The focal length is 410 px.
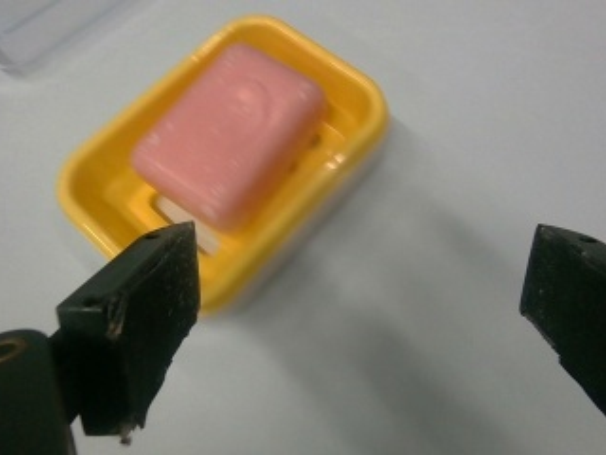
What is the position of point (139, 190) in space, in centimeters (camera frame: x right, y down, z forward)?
(-7.5, -1.7, 19.2)

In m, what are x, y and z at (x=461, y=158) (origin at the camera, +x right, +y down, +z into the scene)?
(0.080, -0.035, 0.205)

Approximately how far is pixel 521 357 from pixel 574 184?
90 mm

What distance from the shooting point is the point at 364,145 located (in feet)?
0.565

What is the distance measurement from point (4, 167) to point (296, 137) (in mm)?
160

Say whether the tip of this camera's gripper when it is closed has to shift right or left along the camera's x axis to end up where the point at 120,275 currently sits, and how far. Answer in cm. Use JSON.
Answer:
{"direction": "left", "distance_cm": 4.5}

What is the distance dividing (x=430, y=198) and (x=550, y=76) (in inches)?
4.02

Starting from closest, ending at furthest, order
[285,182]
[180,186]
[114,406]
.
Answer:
[114,406], [180,186], [285,182]

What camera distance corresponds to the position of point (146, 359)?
0.073 metres

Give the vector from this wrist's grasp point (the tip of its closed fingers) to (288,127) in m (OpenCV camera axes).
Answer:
(-0.019, -0.048, 0.059)

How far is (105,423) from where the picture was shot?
0.068 metres

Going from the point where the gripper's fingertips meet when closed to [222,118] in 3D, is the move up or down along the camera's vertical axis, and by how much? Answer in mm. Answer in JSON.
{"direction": "up", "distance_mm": 52}

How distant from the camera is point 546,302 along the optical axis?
0.085 metres

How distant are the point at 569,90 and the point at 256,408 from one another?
226 mm

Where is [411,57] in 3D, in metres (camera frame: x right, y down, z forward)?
(0.062, -0.095, 0.229)

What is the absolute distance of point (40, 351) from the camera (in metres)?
0.063

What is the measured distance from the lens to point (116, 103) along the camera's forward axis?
23.0 cm

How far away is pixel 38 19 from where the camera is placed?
25.5 centimetres

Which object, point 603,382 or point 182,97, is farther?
point 182,97

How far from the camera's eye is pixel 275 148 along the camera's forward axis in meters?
0.169

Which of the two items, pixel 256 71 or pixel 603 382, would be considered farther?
pixel 256 71

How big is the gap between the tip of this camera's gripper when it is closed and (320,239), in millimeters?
83

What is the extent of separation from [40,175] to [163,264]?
0.583 ft

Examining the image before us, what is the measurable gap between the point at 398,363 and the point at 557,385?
0.066m

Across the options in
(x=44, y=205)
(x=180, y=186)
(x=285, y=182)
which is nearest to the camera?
(x=180, y=186)

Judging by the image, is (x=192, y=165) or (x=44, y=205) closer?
(x=192, y=165)

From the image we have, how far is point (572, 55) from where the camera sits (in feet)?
0.732
